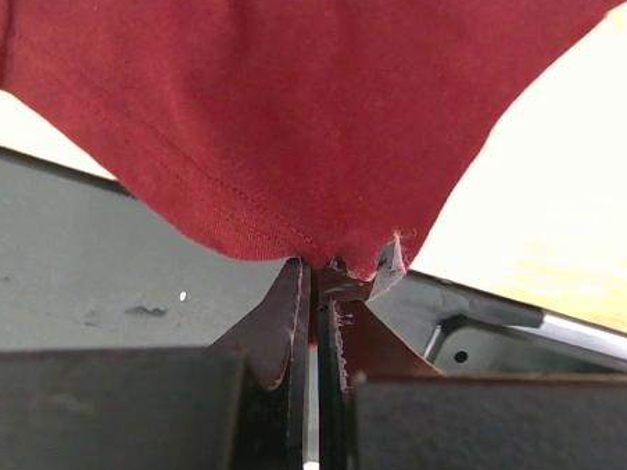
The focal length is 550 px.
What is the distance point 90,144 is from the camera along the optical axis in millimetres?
203

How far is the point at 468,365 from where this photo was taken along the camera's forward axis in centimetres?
23.8

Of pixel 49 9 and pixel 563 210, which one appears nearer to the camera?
pixel 49 9

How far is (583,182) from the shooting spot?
21.2 cm

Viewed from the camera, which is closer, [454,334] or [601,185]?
[601,185]

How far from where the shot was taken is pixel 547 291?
23.2 centimetres

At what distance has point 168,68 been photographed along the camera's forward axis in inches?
7.48

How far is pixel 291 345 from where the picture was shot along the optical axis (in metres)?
0.096

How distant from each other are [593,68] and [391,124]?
78 mm

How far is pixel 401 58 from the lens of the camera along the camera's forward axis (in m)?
0.189

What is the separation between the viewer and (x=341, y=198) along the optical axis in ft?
0.680

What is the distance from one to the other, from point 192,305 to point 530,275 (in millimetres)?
143

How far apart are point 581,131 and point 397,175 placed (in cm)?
7.4

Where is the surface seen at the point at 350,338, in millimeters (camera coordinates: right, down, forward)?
(6, 17, 91)

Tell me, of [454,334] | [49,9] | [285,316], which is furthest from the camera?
[454,334]

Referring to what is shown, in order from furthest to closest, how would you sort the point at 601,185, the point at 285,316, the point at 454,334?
the point at 454,334 → the point at 601,185 → the point at 285,316

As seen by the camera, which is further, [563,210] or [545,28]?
[563,210]

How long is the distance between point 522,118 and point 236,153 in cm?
10.9

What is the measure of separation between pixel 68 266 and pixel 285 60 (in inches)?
4.76

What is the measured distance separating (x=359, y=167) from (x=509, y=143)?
59 mm

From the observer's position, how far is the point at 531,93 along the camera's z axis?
0.652ft

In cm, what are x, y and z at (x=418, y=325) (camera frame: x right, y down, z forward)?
(4.6, 3.9, 23.8)

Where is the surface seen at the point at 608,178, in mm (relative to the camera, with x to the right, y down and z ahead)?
(118, -23, 212)
